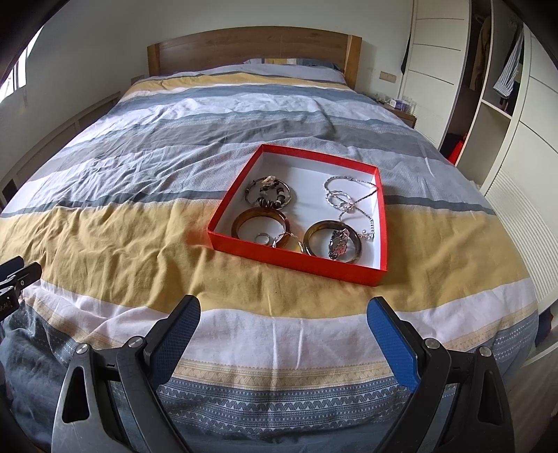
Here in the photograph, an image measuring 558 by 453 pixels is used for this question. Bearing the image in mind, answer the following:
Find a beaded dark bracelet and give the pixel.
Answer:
[270,195]

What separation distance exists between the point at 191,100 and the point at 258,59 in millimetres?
987

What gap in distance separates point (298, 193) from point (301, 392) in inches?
10.62

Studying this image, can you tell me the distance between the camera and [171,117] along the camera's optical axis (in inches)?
23.70

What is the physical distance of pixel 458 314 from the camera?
19.1 centimetres

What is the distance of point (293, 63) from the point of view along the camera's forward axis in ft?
4.181

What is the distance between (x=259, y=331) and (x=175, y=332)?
10.8cm

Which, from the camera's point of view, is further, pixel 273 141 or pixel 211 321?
pixel 273 141

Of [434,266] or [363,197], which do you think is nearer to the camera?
[434,266]

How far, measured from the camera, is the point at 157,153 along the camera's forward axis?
40.7cm

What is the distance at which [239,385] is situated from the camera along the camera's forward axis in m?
0.145

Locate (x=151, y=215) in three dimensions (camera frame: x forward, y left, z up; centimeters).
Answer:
(27.8, 19.9, 3.3)

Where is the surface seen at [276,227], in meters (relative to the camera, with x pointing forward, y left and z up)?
(0.283, 0.010, 0.014)

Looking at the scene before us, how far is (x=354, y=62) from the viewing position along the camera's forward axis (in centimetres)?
129.6

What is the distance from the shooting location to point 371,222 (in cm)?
29.7

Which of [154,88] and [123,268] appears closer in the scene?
[123,268]

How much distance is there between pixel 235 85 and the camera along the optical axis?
1022 mm

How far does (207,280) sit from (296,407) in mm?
157

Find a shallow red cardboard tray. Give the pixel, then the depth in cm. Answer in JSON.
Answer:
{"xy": [296, 256], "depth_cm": 22.2}
